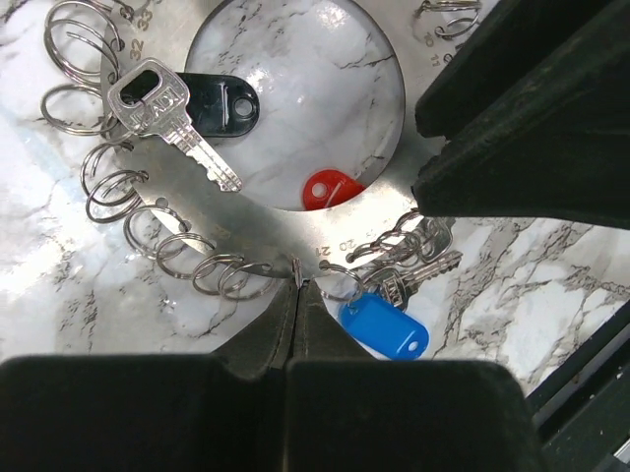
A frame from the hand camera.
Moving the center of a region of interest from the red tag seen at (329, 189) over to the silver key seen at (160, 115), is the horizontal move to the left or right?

left

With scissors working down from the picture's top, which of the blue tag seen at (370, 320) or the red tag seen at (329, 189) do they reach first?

the red tag

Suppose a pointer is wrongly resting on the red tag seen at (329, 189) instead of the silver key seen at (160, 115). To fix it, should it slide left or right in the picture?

left

